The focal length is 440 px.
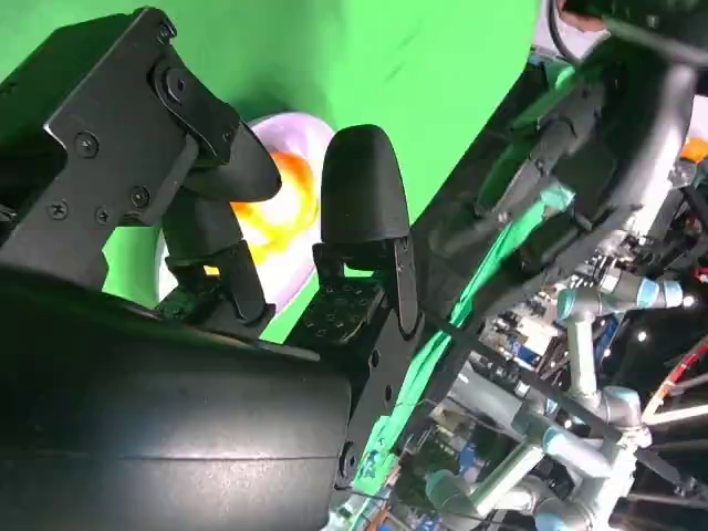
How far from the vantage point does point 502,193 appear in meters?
0.189

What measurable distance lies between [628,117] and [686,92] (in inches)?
0.84

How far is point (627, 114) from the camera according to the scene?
0.187 m

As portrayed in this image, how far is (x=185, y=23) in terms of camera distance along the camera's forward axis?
7.68 inches

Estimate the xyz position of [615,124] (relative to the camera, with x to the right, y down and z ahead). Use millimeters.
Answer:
(116, -65, 191)

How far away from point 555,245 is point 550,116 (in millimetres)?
61

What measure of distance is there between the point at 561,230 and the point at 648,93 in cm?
6.7

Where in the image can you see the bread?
(280, 204)

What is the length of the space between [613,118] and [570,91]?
2.4cm

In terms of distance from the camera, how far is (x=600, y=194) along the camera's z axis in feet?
0.643

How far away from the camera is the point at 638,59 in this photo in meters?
0.183

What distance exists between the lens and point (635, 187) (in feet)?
0.619

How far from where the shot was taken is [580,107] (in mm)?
186

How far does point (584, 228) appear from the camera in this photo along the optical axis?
20.3cm

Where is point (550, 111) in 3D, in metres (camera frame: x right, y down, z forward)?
(0.084, -0.068, 0.184)
